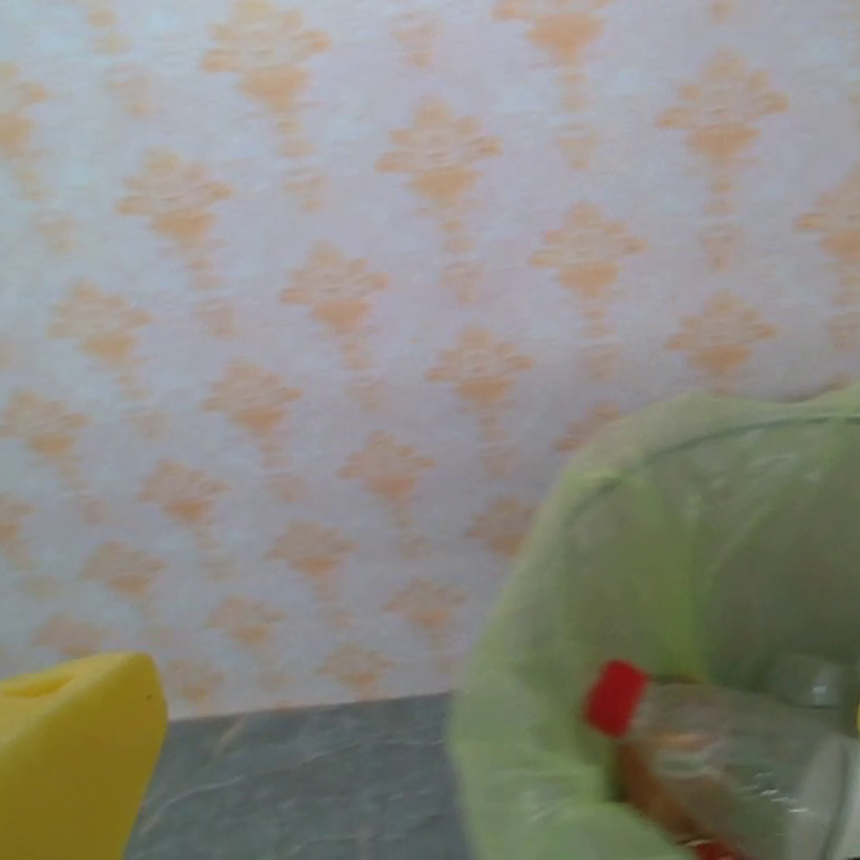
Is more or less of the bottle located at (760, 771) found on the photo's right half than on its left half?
more
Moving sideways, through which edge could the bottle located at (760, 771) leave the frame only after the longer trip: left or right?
left
